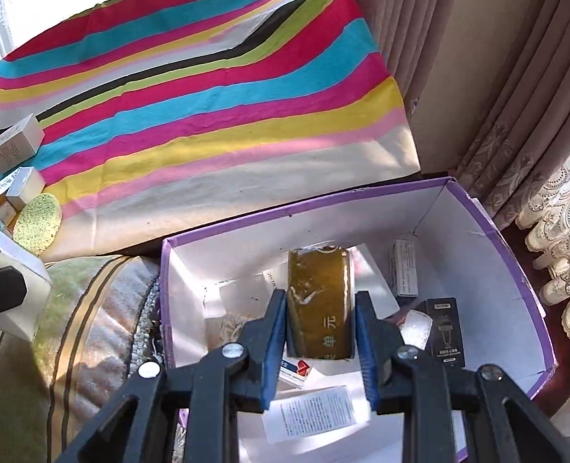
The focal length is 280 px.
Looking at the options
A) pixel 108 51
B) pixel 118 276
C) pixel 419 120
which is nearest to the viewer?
pixel 118 276

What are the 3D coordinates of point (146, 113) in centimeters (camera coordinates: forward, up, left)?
(33.3, 15.8, 19.6)

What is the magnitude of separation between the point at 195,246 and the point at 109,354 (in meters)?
0.124

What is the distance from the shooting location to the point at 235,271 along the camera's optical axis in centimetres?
30.7

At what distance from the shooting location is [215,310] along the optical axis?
30.4 cm

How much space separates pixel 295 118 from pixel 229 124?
0.263 ft

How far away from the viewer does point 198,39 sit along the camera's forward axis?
0.481 meters

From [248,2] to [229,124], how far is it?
43.1 cm

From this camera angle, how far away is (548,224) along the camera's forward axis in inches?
26.31

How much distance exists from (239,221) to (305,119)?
0.164 meters

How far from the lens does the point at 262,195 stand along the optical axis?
25.7 cm

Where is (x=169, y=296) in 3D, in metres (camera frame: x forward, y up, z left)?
(0.203, -0.050, 0.091)

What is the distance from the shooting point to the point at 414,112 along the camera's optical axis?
68.0 centimetres

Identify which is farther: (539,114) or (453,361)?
(539,114)

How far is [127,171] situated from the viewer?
274 millimetres

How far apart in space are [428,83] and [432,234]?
52.0 cm

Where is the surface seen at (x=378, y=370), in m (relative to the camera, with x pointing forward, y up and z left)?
(0.071, -0.040, -0.026)

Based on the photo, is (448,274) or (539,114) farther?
(539,114)

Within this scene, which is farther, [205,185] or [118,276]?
[205,185]

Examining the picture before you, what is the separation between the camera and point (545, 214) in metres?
0.690

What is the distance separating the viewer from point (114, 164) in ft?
0.917

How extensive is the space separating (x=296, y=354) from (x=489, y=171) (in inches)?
37.61

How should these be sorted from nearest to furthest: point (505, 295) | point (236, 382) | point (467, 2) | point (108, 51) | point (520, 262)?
1. point (236, 382)
2. point (505, 295)
3. point (467, 2)
4. point (108, 51)
5. point (520, 262)
